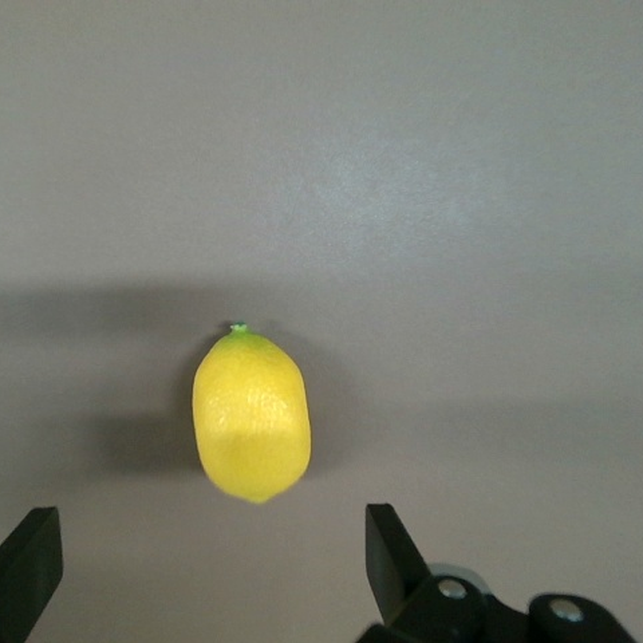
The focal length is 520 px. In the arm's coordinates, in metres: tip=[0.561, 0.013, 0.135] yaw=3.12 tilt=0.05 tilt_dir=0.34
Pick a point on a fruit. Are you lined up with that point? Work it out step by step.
Fruit: pixel (251, 417)
Going straight down, the gripper lands at: (231, 425)
Error right in the picture ≈ 0.009 m
Error up in the picture ≈ 0.003 m
Picture right, in the arm's axes = (cos(yaw), sin(yaw)) = (cos(3.12), sin(3.12)) = (-1.000, 0.022)
Picture up, in the arm's axes = (-sin(yaw), cos(yaw)) = (-0.022, -1.000)
Move = error right · picture right + error up · picture up = 0.009 · (-1.000, 0.022) + 0.003 · (-0.022, -1.000) = (-0.009, -0.003) m
Target = tip + move = (0.561, 0.013) + (-0.009, -0.003) = (0.552, 0.010) m
Length of the move = √((-0.009)² + (-0.003)²) = 0.009 m
Lined up (within 0.02 m)? 0.009 < 0.02, so yes
